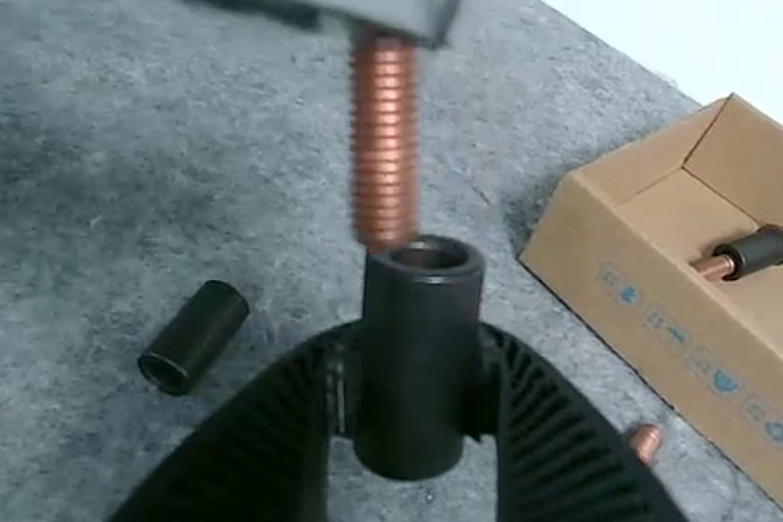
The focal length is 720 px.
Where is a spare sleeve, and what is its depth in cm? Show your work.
Location: (193, 335)
Edge pixels: (156, 385), (233, 286)
Size in the image = sqrt((233 - 156)^2 + (385 - 286)^2) = 125 px
Real size ≈ 3.8 cm
Depth = focal length * real size / size in the image = 720 * 3.8 / 125 = 21.9 cm
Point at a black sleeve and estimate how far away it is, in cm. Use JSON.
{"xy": [420, 307], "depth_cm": 10.8}
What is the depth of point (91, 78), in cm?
30.7
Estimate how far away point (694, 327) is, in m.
0.251
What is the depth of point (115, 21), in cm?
34.3
